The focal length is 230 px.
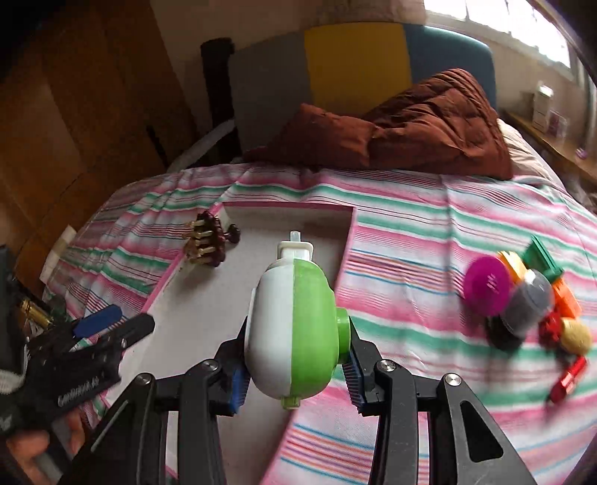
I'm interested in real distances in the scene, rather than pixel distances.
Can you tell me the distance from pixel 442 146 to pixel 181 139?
138.4cm

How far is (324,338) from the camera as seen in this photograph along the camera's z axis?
0.081m

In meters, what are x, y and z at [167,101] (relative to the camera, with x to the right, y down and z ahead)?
(-0.762, -0.941, 0.949)

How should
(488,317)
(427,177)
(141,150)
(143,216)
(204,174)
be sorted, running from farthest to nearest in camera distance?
(141,150)
(204,174)
(143,216)
(427,177)
(488,317)

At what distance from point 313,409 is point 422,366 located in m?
0.093

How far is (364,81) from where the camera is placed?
61.2 centimetres

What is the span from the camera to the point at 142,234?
0.377 metres

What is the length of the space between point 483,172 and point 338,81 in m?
0.645

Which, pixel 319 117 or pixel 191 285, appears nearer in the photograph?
pixel 191 285

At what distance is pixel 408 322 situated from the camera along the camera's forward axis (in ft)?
0.591

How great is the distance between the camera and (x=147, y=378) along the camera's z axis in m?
0.063

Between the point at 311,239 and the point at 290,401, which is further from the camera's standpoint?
the point at 311,239

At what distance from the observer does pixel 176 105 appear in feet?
3.338

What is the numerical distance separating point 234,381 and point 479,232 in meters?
0.308

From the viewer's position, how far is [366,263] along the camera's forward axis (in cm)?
22.9

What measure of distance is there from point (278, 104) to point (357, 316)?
91.3cm

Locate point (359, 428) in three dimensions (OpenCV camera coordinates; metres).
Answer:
(0.045, 0.123, 0.131)

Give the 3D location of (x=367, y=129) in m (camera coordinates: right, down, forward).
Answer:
(0.118, -0.220, 0.326)

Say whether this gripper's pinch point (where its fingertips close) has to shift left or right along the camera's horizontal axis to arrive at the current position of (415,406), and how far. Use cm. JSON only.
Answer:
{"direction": "right", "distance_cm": 3.5}

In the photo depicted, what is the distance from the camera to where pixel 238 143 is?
96.5 cm

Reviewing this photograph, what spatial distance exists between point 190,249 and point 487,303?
0.316m

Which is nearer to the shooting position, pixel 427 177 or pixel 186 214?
pixel 427 177

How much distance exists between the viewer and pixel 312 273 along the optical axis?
0.098 meters

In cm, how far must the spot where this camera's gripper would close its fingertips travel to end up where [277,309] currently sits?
4.9

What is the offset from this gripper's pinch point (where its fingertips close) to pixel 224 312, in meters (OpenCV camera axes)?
(-0.074, 0.015, 0.090)

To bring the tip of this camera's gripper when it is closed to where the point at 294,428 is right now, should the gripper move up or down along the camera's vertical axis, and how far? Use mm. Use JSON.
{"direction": "down", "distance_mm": 89}

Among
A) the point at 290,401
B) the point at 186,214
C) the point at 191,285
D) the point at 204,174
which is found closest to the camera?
the point at 290,401
